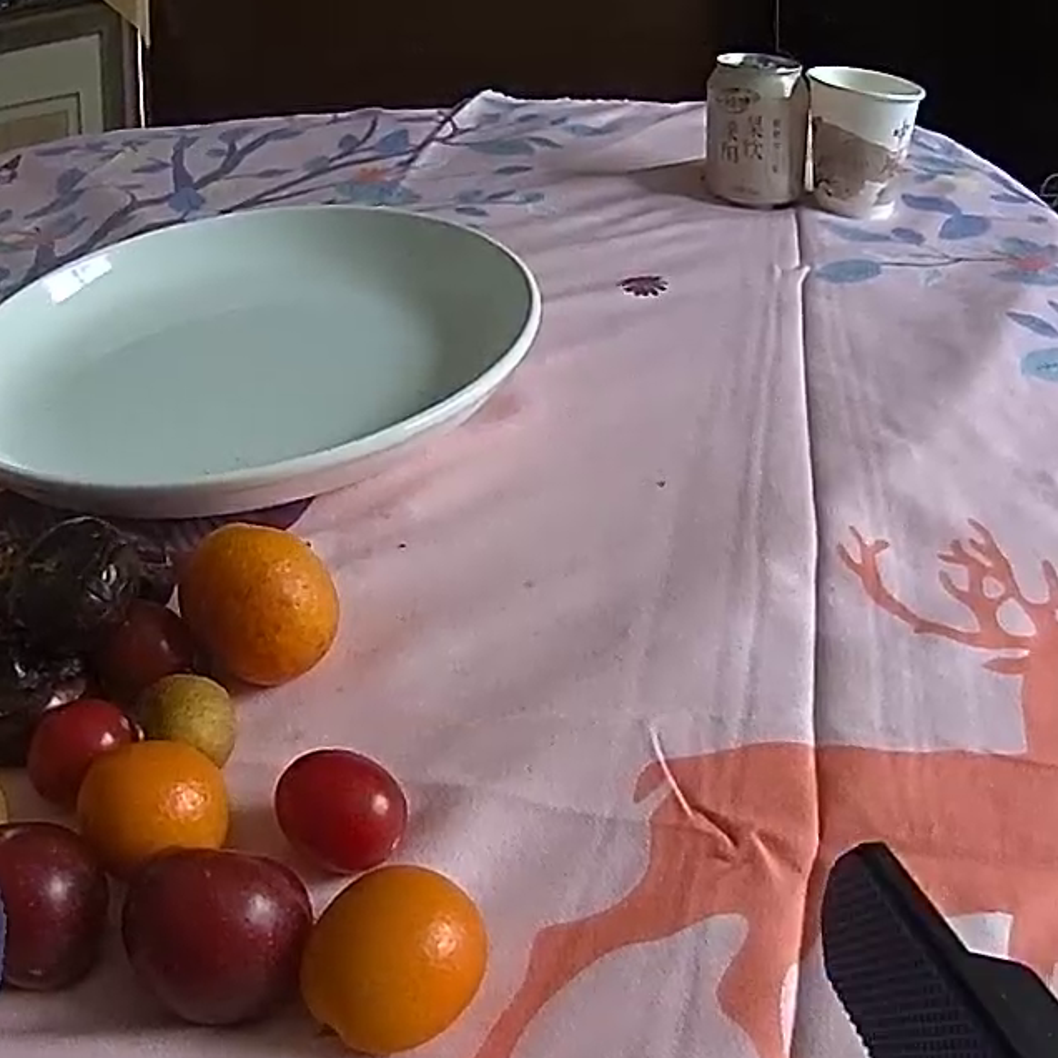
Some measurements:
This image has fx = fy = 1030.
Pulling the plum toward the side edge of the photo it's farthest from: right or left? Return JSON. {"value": "right"}
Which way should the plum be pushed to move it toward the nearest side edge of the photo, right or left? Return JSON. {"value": "left"}
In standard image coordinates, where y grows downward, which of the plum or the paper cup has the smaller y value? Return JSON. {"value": "the paper cup"}
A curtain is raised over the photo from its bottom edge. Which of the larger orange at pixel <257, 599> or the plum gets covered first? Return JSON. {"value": "the plum"}
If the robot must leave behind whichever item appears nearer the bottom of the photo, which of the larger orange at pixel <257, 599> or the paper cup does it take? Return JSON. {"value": "the paper cup"}
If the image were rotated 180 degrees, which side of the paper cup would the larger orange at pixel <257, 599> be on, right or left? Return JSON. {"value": "right"}
